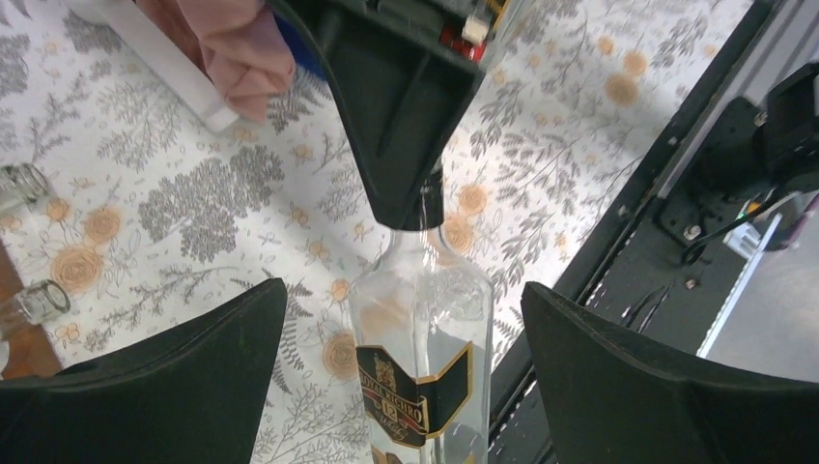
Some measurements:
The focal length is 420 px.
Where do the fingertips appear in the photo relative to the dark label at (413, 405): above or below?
Above.
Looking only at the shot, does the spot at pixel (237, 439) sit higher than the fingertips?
No.
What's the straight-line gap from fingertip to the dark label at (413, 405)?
0.097 m.
